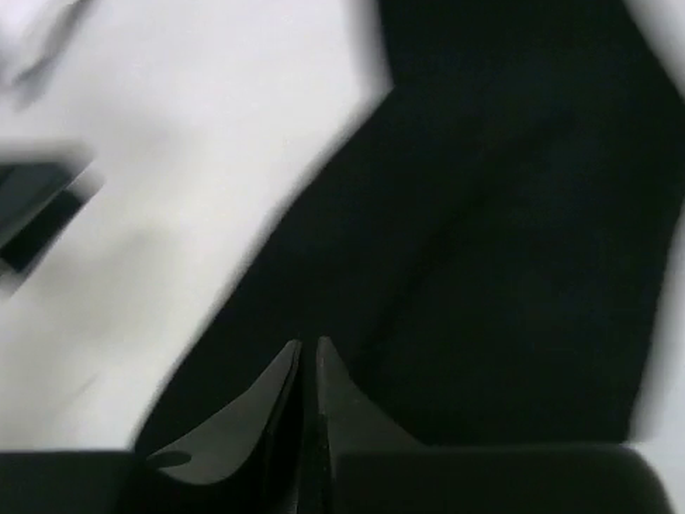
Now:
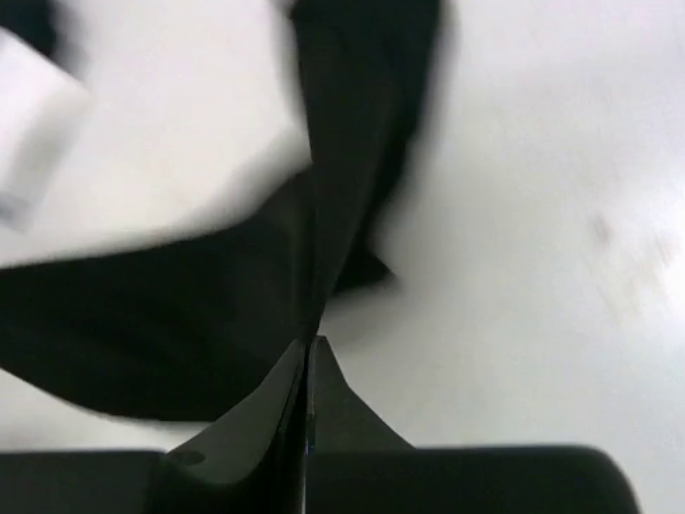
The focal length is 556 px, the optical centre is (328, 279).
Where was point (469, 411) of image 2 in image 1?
hidden
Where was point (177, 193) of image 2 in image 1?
[257, 127]
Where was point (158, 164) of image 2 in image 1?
[237, 84]
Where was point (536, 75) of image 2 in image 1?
out of view
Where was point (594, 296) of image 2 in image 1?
out of view
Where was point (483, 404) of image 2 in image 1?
hidden
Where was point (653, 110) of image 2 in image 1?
out of view
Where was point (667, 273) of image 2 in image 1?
out of view
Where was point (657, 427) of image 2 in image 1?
out of view
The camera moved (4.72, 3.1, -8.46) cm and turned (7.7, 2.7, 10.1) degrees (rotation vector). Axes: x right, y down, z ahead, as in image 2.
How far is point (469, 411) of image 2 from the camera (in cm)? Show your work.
Same point in image 1: hidden, so can't triangulate
Depth ≈ 30.8 cm
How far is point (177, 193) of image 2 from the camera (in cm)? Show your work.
Same point in image 1: (257, 127)
Lens distortion: small
With the camera's turn undone = (257, 127) rotated by (-7.7, -2.7, -10.1) degrees = (214, 220)
Parallax in x = 214 − 177 = 37 px
Pixels from centre = 214 − 328 = -114 px
Depth = (focal length × move right − pixels from centre × move ahead) ÷ parallax = (556 × 4.72 − (-114) × (-8.46)) ÷ 37 = (2624.32 − 964.44) ÷ 37 = 1659.88 ÷ 37 = 44.9 cm
